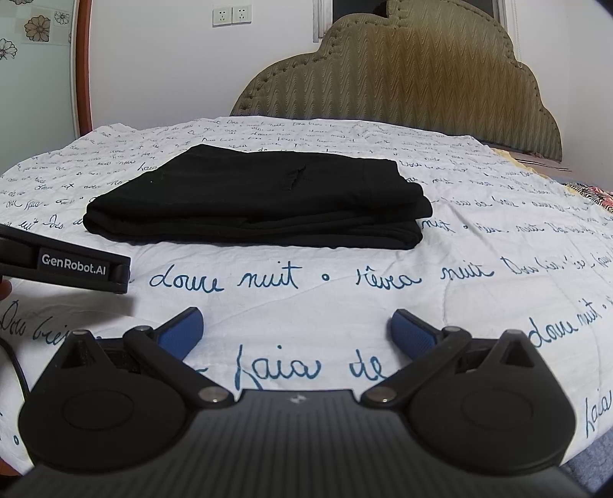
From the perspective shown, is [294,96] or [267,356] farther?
[294,96]

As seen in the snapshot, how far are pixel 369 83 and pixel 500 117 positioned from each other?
84.6cm

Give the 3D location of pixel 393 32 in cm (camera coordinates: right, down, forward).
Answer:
(39.6, -105.9, 98.5)

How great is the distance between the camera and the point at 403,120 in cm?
119.2

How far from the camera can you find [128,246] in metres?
0.20

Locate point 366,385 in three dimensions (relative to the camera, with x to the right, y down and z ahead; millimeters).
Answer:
(25, 55, 113)

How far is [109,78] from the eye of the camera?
945 millimetres

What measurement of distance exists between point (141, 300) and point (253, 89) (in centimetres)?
113.9

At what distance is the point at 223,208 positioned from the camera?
19.9 centimetres

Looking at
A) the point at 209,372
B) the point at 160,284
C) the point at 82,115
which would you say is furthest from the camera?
the point at 82,115

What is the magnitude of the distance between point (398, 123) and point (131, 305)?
4.426 ft

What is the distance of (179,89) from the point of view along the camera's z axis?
40.88 inches

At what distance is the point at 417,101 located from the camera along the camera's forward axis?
115.8 cm

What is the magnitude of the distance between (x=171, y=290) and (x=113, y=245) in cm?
9.9

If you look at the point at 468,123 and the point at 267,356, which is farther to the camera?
the point at 468,123

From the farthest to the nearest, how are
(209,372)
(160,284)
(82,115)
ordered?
1. (82,115)
2. (160,284)
3. (209,372)

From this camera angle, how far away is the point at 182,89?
1039 mm

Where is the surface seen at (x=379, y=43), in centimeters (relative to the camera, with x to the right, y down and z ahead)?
(32.3, -98.3, 100.7)

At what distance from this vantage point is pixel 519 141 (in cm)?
131.3

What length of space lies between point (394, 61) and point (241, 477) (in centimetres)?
145.1

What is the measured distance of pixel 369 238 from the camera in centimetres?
20.5

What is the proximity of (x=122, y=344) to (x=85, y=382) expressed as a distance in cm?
3.0

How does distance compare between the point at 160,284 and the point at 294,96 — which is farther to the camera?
the point at 294,96
